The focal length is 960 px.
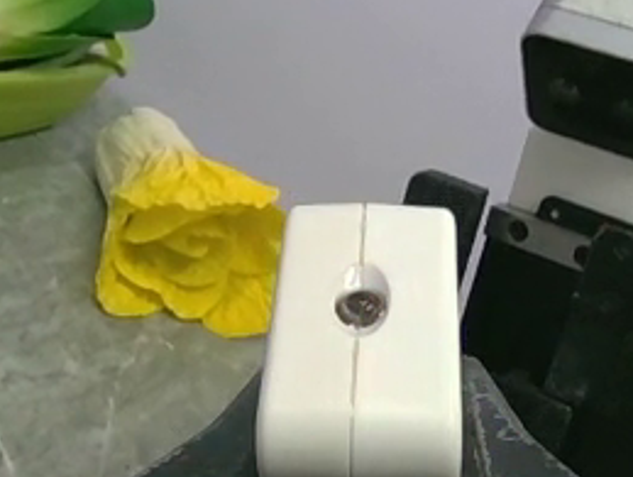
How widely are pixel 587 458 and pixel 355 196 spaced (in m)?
0.66

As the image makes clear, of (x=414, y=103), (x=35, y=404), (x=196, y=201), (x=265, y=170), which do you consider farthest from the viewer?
(x=265, y=170)

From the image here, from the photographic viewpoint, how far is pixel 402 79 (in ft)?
2.87

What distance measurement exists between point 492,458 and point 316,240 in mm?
29

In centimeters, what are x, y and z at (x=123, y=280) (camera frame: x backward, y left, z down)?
(-66.8, 12.9, 2.9)

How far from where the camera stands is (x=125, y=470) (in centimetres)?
53.4

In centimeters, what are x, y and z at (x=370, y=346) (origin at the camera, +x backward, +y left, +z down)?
(-9.3, -0.5, 1.0)

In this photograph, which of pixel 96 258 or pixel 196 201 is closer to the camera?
pixel 196 201

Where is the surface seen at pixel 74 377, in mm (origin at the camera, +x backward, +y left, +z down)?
(-574, 139, 81)

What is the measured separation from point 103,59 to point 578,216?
0.56m

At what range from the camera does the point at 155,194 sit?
0.65 m

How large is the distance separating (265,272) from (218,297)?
0.125 feet

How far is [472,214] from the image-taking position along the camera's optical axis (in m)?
0.25

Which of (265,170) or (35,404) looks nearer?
(35,404)

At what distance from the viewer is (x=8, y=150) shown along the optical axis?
74.4 centimetres

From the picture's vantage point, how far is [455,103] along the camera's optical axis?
2.811 ft

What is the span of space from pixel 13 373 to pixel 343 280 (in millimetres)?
485

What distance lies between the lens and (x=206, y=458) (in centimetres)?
10.2

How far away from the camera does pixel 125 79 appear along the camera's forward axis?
98.6 cm

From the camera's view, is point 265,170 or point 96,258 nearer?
point 96,258

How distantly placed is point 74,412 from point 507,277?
0.35m

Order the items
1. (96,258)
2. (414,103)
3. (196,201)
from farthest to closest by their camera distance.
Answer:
(414,103) → (96,258) → (196,201)

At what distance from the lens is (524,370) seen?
0.893 feet
